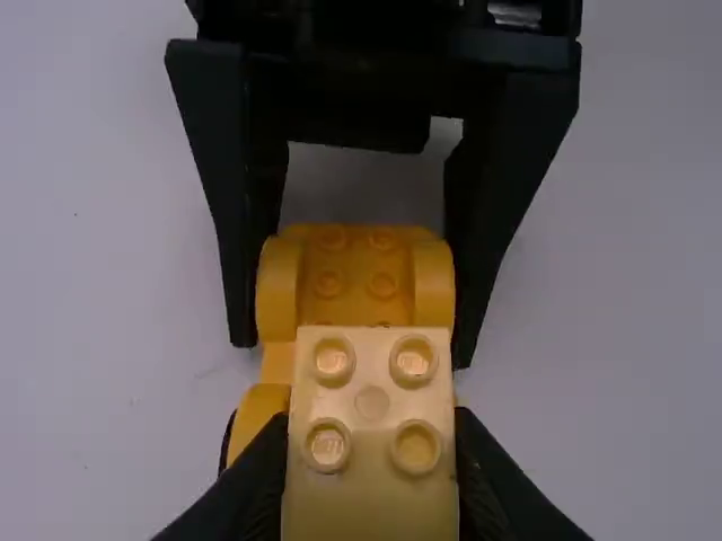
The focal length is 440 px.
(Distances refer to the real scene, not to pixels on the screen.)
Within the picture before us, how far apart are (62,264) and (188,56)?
0.333 ft

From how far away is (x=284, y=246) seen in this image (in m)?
0.123

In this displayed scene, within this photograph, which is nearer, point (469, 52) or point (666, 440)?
point (469, 52)

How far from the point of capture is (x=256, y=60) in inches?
4.10

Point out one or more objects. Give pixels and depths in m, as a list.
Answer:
- pale block (371, 395): 0.086 m

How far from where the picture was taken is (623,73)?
0.731 feet

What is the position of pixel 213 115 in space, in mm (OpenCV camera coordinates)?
(-37, -38, 104)

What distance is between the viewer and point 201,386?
0.138 meters

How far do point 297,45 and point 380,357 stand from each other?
0.074 meters

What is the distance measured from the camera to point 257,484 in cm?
6.4

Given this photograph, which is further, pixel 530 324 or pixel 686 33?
pixel 686 33

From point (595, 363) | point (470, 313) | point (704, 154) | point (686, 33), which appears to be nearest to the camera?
point (470, 313)

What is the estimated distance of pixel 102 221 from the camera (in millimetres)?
167

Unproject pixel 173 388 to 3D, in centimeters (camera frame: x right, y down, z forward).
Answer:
(-6.2, 3.6, 13.7)

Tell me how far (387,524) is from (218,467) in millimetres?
67

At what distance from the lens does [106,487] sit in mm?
123

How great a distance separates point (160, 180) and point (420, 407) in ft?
0.480

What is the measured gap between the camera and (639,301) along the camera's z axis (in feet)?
0.519
